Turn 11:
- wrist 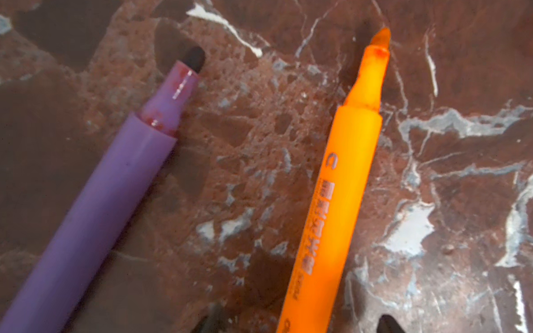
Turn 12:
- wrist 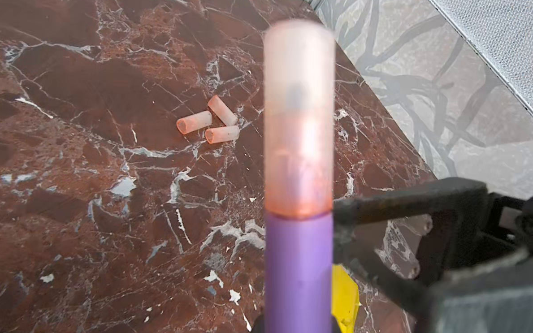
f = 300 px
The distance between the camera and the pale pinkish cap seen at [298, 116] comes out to 5.8 cm.
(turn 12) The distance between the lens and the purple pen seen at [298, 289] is 6.0 cm.
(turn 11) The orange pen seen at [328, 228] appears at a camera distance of 9.1 cm.
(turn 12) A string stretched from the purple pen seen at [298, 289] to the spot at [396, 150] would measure 56.6 cm.
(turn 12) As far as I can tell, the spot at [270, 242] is 6.2 cm from the camera.
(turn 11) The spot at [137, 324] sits 10.8 cm from the camera.
